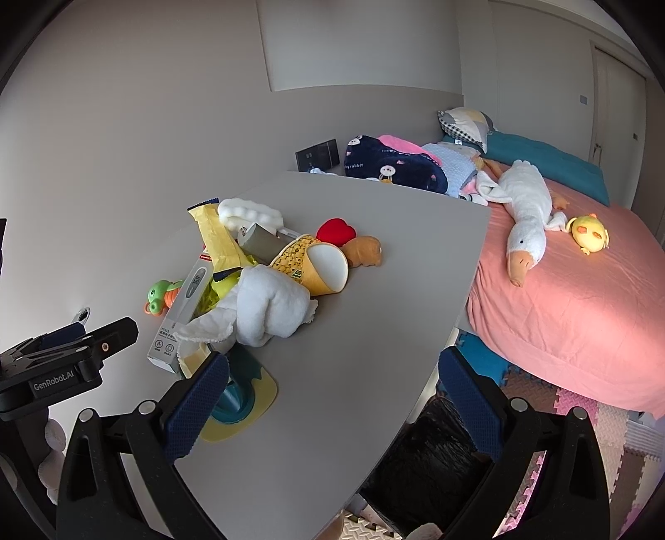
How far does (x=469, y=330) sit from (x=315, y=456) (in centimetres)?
91.7

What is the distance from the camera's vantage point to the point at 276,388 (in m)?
0.188

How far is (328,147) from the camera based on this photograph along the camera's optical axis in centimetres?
69.6

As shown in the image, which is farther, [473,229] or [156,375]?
[473,229]

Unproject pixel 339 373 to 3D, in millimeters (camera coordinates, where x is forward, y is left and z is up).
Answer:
(194, -5, -74)

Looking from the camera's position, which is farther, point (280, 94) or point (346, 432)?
point (280, 94)

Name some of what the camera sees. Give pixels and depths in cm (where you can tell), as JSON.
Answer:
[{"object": "yellow paper cup", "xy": [316, 261], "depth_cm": 25.0}, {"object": "black trash bag", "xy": [428, 456]}]

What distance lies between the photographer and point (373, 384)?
0.184 meters

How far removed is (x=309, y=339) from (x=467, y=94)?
9.887 ft

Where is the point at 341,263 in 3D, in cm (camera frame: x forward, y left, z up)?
(26.1, -0.9, 1.8)

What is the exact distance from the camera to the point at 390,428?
0.156 metres

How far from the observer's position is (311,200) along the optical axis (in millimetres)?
444

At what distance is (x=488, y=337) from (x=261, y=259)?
88.6 cm

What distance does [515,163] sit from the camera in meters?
0.931

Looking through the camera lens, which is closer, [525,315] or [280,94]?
[280,94]

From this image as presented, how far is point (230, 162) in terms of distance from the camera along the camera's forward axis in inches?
19.00

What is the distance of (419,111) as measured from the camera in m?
1.143

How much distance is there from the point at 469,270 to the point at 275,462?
27.0 centimetres
